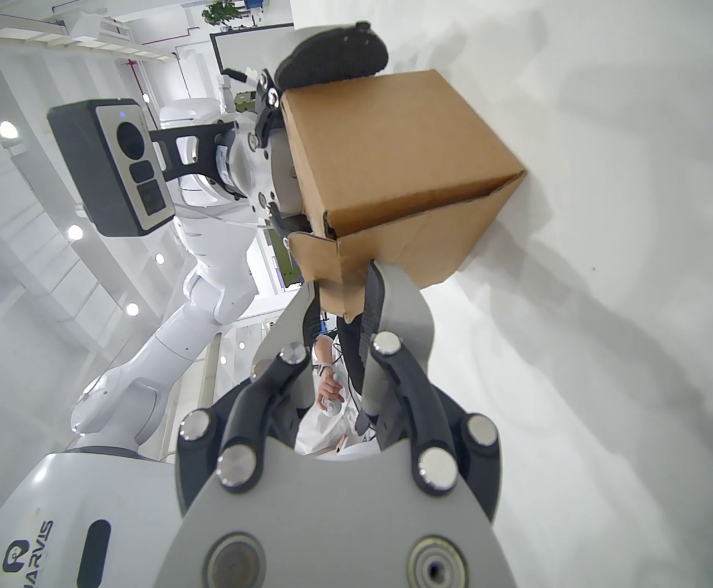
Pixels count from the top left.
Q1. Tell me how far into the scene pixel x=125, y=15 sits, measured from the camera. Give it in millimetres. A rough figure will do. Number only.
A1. 3281

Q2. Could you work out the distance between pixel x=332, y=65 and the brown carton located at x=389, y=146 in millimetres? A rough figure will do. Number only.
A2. 52

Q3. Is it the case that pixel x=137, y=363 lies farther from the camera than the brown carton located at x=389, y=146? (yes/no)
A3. yes

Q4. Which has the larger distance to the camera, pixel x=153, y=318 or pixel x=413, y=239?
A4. pixel x=153, y=318

